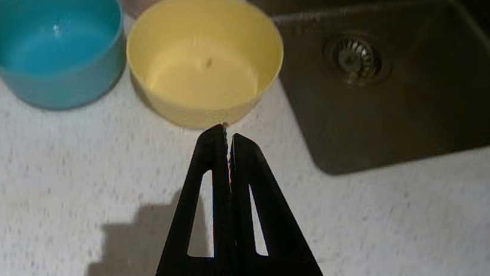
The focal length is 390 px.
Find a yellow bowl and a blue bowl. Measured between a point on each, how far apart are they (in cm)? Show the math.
Yellow bowl: at (203, 60), depth ≈ 34.8 cm
Blue bowl: at (50, 38), depth ≈ 35.0 cm
Difference across the image ≈ 13.9 cm
Depth difference = 35.0 - 34.8 = 0.2 cm
Straight-line distance = sqrt(difference across the image^2 + depth difference^2) = sqrt(13.9^2 + 0.2^2) = 13.9 cm
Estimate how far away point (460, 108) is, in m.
0.34
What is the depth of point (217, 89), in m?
0.33
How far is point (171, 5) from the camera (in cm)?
33.4
